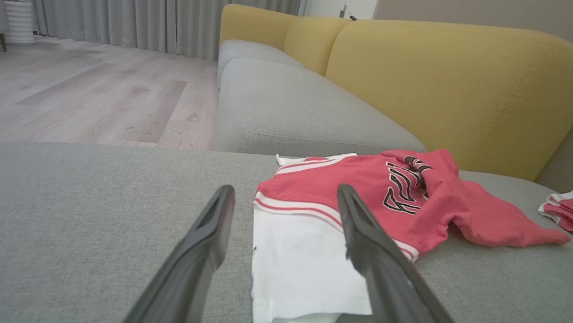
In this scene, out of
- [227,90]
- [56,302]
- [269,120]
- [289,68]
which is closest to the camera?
[56,302]

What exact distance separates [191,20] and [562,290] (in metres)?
3.673

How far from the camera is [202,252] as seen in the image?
0.236ft

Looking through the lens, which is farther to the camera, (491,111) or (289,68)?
(289,68)

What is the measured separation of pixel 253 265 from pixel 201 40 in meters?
3.565

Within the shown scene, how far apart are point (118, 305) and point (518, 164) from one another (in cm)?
90.8

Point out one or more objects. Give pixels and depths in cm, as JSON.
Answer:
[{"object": "yellow backrest", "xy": [447, 81], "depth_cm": 75.2}]

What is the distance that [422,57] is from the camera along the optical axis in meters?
0.856

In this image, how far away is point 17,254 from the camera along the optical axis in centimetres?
16.7

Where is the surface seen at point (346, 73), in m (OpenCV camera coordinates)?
(0.306, -0.449, 1.336)

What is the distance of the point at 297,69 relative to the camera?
4.439 ft

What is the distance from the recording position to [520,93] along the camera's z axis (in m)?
0.595

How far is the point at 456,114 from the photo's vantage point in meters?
0.712

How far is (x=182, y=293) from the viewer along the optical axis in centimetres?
6.0

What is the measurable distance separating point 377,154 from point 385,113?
408 millimetres

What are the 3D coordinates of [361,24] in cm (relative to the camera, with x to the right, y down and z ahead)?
(37.9, -69.2, 132.5)

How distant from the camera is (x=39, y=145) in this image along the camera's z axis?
0.318 m

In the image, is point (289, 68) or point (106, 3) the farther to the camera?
point (106, 3)
